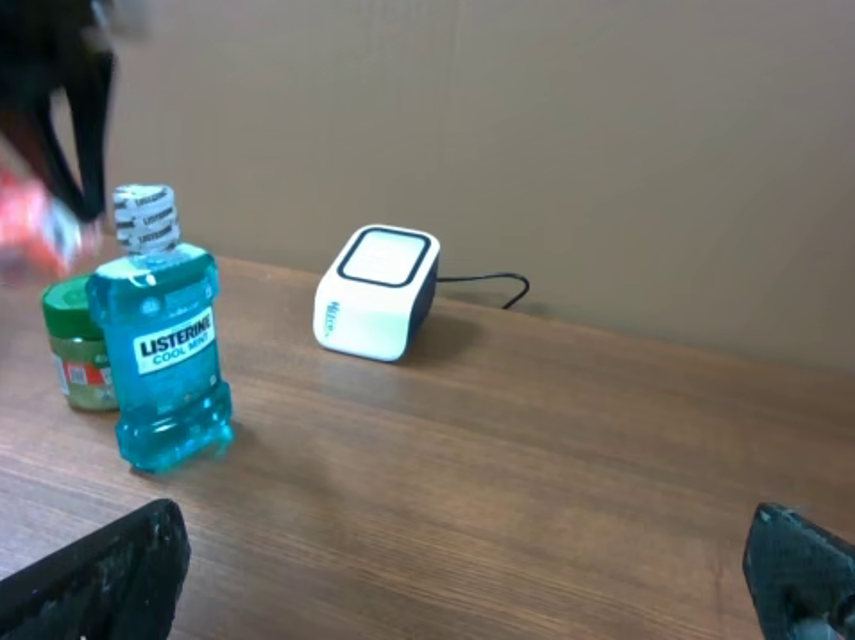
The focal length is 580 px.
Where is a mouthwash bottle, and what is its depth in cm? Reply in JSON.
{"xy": [152, 290], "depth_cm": 32.5}
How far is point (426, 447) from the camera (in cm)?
41.6
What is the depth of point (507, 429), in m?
0.446
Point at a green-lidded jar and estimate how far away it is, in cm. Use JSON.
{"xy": [76, 335], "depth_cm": 38.4}
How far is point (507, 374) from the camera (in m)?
0.521
